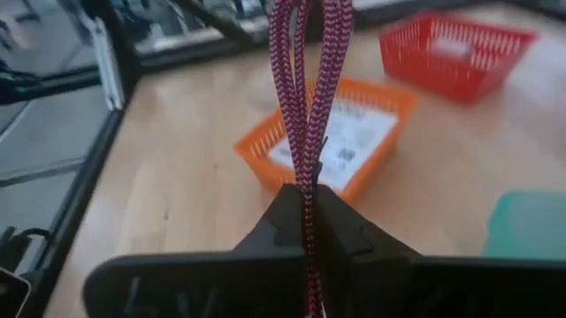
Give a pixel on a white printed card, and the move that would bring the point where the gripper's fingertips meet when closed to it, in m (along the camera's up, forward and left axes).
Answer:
(340, 142), offset (0.033, 0.165, -0.046)

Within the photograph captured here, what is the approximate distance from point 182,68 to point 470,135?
47.6cm

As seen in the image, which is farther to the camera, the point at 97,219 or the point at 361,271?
the point at 97,219

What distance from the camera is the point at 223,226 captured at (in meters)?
0.262

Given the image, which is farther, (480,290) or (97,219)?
(97,219)

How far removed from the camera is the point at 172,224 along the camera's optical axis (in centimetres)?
27.2

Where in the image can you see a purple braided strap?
(320, 98)

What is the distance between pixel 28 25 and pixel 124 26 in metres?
4.235

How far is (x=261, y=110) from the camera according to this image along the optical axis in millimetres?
397

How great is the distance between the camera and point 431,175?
0.275 metres

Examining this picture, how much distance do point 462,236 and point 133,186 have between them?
323mm

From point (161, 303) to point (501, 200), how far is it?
8.19 inches

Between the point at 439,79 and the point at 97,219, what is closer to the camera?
the point at 97,219

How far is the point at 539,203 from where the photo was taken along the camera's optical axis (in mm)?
173

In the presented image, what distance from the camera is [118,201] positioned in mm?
304

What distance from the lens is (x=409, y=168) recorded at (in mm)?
285

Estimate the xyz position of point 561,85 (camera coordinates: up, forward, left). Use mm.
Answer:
(89, 352, -345)

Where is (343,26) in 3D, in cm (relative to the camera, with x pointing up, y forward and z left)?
(4.1, 8.9, -1.9)

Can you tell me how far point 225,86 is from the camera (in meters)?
0.466
